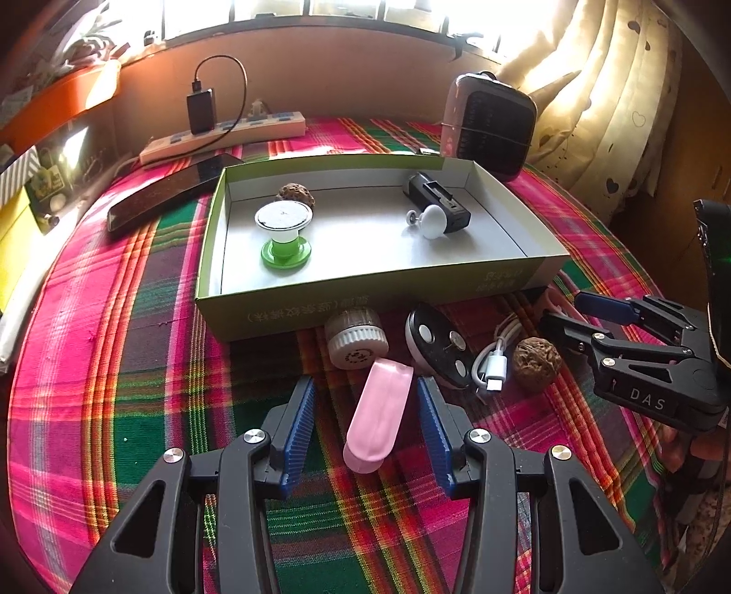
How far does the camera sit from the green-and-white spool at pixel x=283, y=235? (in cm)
I'd estimate 15.3 cm.
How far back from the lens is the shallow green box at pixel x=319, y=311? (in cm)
Looks like 13.6 cm.
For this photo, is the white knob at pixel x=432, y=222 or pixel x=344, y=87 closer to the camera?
The white knob at pixel x=432, y=222.
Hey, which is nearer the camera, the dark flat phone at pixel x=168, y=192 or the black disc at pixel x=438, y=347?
Pretty sure it's the black disc.
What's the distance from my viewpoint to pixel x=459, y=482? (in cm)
Pixel x=459, y=482 sits about 6.3 cm away.
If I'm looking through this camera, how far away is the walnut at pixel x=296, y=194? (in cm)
The camera is 17.8 cm from the walnut at pixel x=296, y=194.
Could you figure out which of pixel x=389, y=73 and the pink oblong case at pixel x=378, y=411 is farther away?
pixel x=389, y=73
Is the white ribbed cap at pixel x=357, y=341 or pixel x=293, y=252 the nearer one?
That would be the white ribbed cap at pixel x=357, y=341.
